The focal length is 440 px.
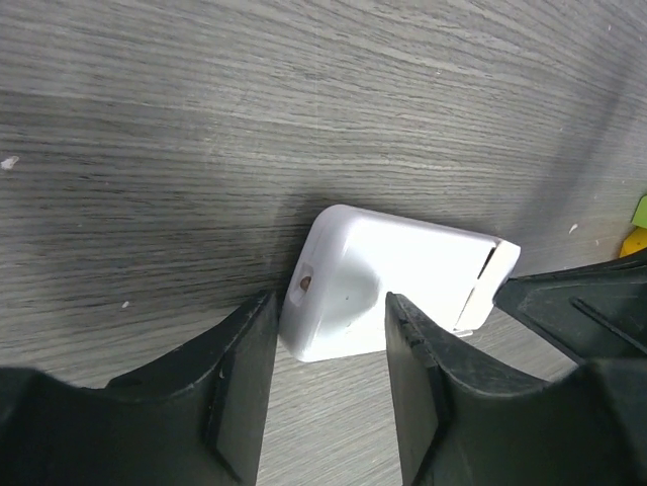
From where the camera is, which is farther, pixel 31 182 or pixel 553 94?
pixel 553 94

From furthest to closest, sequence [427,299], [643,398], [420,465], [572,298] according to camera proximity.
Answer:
[572,298] → [427,299] → [420,465] → [643,398]

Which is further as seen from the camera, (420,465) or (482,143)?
(482,143)

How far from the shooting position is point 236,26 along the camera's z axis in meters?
0.11

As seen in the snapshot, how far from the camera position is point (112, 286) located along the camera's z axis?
11.7 cm

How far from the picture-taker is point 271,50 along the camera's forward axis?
0.379 feet

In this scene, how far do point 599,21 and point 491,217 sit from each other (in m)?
0.11

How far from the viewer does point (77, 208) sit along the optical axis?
10.3 cm

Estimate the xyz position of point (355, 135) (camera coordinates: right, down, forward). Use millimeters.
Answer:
(11, -36, 145)

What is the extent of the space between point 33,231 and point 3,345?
3.0 cm

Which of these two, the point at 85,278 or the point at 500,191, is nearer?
the point at 85,278

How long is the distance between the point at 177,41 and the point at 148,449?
0.09 m

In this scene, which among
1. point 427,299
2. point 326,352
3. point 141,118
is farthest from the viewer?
point 427,299

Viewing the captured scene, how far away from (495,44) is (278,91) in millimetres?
99

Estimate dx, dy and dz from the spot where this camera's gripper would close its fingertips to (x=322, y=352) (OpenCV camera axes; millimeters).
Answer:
(-1, 19, 2)

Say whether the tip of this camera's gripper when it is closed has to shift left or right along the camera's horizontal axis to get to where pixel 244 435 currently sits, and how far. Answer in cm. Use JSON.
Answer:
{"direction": "left", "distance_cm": 1.9}

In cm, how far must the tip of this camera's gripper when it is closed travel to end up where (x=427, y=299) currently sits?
5.2

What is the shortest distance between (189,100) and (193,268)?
4.8 centimetres

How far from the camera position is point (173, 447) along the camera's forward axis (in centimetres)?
5.7

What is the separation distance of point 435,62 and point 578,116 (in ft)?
0.43

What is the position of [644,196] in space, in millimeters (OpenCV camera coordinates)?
(279, -40, 367)

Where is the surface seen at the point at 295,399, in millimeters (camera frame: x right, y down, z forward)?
(-12, 66, 186)

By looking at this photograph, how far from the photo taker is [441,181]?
18.4 centimetres

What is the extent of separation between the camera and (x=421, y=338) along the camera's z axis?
97mm

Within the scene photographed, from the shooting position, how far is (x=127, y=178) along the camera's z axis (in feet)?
0.35

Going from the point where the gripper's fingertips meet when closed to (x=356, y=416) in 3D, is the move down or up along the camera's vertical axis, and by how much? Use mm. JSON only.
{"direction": "down", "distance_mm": 70}

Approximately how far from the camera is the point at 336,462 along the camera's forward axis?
9.05 inches
